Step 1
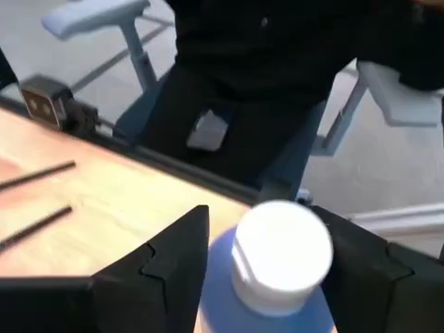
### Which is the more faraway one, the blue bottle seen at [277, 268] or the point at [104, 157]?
The point at [104, 157].

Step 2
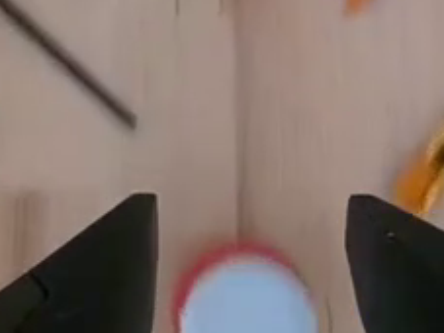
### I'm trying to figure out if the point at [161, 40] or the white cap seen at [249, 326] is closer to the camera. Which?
The white cap seen at [249, 326].

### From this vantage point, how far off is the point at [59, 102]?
22.9 cm.

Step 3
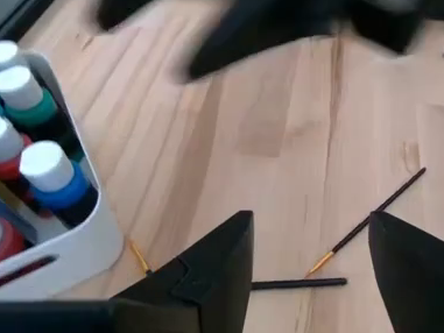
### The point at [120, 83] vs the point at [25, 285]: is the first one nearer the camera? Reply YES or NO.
NO.

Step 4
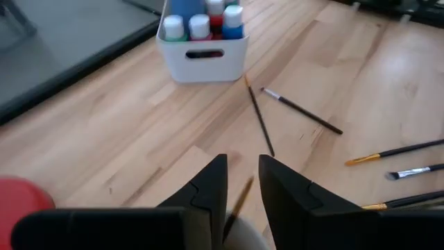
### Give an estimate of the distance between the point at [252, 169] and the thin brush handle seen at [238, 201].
4.5 cm.

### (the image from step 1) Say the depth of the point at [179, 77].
78.6 cm.

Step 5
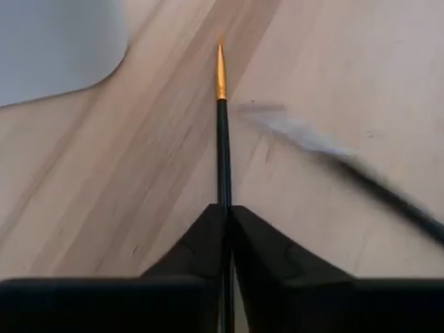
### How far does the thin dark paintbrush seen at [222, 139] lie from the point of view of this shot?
10.3 cm.

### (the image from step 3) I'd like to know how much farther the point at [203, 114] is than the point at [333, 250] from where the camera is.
10.3 cm.

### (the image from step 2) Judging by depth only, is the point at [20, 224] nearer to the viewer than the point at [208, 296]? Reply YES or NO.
NO.

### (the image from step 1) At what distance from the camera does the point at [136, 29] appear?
82.0 cm.

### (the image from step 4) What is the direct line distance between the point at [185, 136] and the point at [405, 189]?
28.3 cm.

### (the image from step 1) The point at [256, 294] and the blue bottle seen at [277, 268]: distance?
0.9 cm.

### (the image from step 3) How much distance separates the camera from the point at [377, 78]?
42.2 cm.

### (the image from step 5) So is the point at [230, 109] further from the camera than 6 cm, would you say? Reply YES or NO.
YES.

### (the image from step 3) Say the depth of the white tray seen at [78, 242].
26.9 cm.

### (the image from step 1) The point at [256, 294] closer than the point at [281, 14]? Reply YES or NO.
YES.

